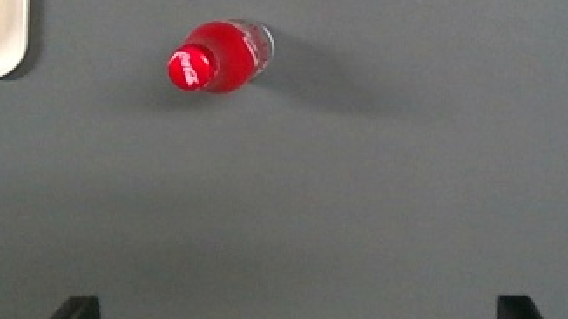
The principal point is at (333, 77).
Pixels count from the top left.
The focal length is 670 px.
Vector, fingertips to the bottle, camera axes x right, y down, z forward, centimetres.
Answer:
(-6.2, -6.8, 28.1)
